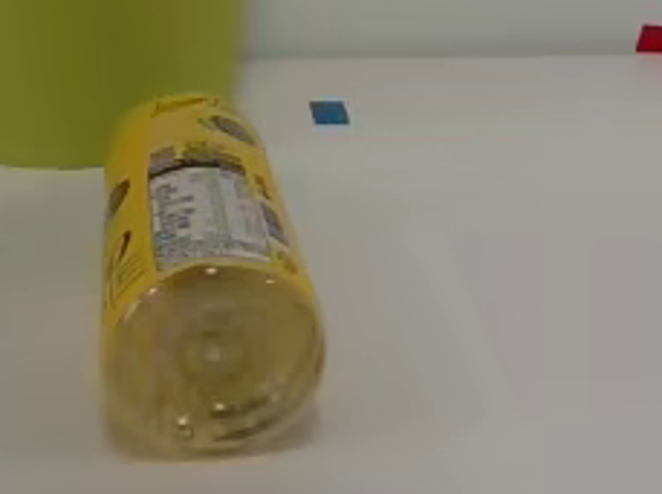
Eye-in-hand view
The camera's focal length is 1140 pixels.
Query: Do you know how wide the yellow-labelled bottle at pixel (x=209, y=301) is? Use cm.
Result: My estimate is 6cm.
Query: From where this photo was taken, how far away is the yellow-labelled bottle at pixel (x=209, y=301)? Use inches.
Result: It's roughly 12in from the lens.
